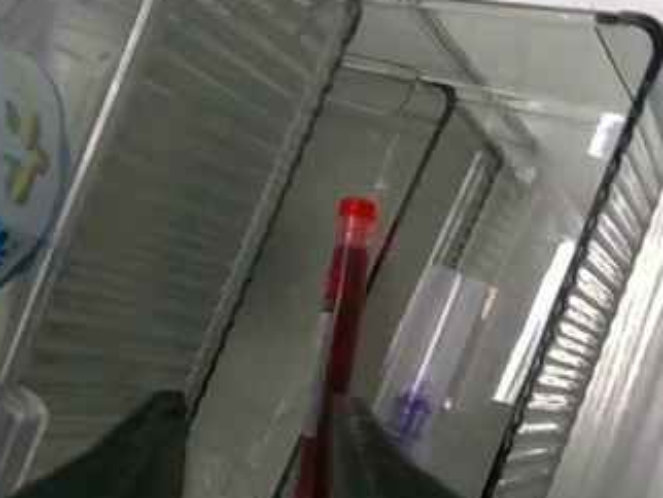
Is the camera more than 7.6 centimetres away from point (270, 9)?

yes

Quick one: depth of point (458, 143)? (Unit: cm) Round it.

approx. 22 centimetres

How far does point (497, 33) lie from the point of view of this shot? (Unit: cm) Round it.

approx. 16 centimetres

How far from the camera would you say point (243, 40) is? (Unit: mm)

approx. 137 millimetres

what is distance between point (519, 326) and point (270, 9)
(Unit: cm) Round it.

approx. 14 centimetres

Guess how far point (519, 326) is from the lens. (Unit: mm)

approx. 241 millimetres

